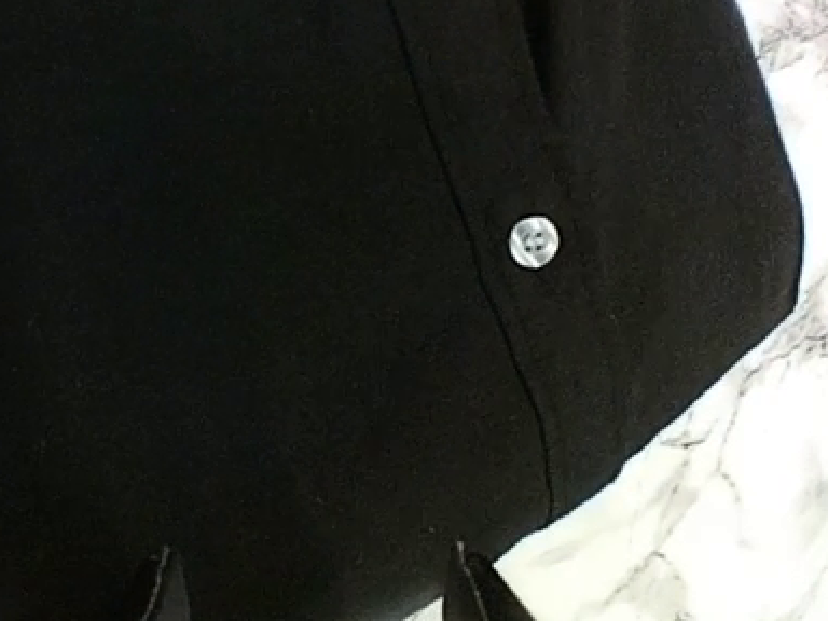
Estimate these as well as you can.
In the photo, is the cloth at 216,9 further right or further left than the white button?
Left.
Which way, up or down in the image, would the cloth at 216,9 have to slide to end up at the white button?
Down.
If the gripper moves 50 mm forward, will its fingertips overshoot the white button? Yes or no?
No.
